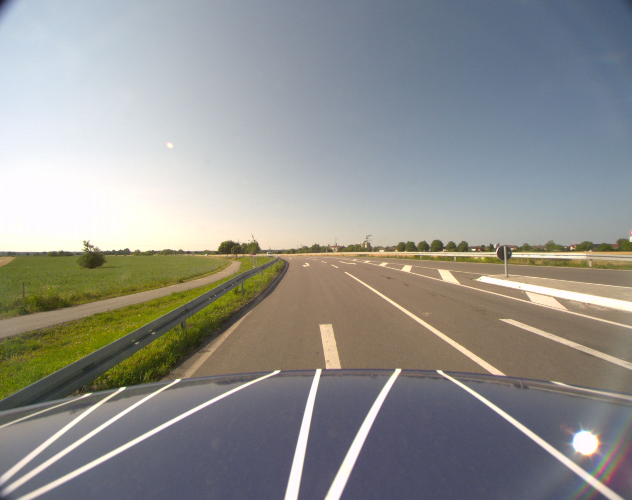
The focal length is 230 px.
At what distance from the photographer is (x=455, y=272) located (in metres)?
13.1

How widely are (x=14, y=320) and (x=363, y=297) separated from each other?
1330 centimetres

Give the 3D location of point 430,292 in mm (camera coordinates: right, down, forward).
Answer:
(4006, 1475, 8093)

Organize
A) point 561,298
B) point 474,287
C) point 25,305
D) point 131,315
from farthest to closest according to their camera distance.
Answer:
point 25,305 → point 131,315 → point 474,287 → point 561,298

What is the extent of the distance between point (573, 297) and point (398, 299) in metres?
4.43

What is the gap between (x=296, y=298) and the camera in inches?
311

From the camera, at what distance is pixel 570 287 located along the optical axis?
284 inches

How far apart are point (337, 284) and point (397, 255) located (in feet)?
63.3

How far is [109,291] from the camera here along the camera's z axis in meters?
15.5

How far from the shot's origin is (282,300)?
7717mm

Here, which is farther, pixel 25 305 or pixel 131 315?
pixel 25 305

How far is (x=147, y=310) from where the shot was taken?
1058 centimetres

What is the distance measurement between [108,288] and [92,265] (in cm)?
5183

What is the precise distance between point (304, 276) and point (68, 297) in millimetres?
12072

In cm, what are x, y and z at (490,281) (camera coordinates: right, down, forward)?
(676, 122, 894)

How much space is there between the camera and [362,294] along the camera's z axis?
8.30 metres

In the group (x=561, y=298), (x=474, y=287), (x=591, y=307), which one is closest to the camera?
(x=591, y=307)

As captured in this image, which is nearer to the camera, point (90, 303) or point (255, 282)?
point (255, 282)

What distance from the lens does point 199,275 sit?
104ft

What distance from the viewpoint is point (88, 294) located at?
1357cm

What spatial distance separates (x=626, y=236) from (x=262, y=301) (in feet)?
97.6

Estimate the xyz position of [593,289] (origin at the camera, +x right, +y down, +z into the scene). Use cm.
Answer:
(829, 116, 684)

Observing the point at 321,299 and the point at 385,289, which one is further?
the point at 385,289
